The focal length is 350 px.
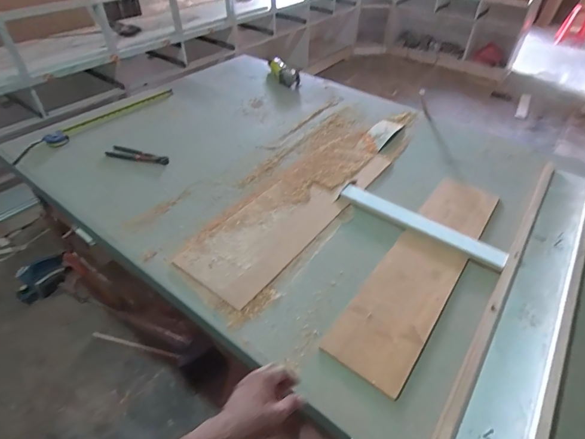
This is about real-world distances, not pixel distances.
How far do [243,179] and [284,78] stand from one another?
83.7 centimetres

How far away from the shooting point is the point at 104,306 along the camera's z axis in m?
1.80

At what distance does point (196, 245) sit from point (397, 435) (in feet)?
2.01

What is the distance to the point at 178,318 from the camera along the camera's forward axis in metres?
1.76

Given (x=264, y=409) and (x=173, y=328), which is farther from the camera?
(x=173, y=328)

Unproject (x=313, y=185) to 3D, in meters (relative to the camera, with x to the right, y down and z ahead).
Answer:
(0.067, -0.109, 1.107)

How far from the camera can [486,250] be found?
0.88 m

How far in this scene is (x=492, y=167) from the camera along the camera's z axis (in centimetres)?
127.5

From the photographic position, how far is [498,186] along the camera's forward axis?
1226 mm

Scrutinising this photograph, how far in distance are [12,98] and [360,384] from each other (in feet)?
8.78

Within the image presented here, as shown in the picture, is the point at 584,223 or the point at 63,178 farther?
the point at 63,178

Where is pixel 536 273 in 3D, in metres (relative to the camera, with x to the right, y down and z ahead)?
(0.599, 0.131, 0.841)

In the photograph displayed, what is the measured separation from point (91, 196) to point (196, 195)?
50.8cm

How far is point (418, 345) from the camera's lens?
2.325 ft

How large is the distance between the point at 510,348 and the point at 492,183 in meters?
0.71

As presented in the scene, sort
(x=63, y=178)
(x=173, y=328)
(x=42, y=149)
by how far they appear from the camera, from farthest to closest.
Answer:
(x=173, y=328)
(x=42, y=149)
(x=63, y=178)

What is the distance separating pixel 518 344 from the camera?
0.70 m

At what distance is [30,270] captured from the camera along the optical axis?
193.4 centimetres

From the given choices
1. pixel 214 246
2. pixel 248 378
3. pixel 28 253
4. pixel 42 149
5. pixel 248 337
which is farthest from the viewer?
pixel 28 253

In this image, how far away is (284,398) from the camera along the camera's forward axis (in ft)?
1.73

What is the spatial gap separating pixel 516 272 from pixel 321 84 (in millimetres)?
1306

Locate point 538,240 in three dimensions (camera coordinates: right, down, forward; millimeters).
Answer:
(656, 55, 916)
